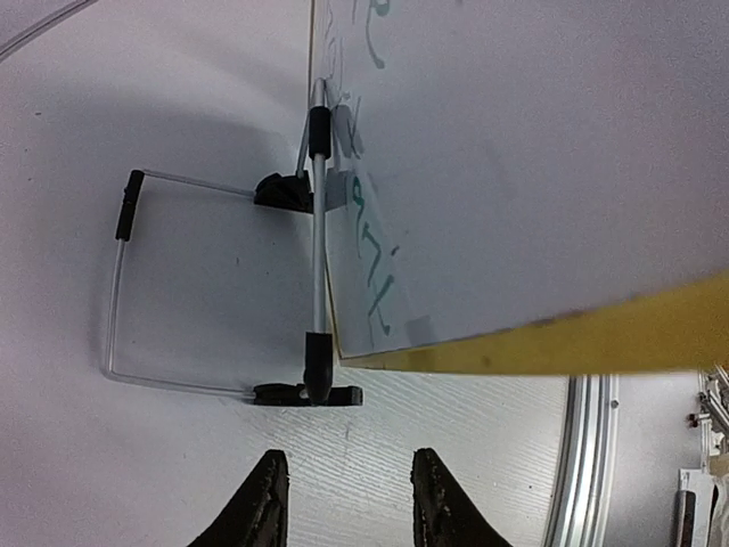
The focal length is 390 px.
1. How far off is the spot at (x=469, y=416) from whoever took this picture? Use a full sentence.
Seen from the camera, the spot at (x=469, y=416) lies at a depth of 309 mm.
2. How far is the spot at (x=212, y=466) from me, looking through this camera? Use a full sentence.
The spot at (x=212, y=466) lies at roughly 211 mm from the camera.
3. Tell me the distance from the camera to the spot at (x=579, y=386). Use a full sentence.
The camera's distance to the spot at (x=579, y=386) comes out to 381 mm.
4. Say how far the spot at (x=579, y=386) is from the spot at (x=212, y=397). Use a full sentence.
The straight-line distance between the spot at (x=579, y=386) and the spot at (x=212, y=397) is 386 mm.
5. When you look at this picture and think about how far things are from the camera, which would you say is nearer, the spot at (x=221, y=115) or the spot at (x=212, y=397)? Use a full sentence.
Looking at the spot at (x=221, y=115) and the spot at (x=212, y=397), the camera sits closer to the spot at (x=212, y=397).
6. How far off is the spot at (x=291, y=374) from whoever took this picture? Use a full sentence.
The camera sees the spot at (x=291, y=374) at a depth of 259 mm.
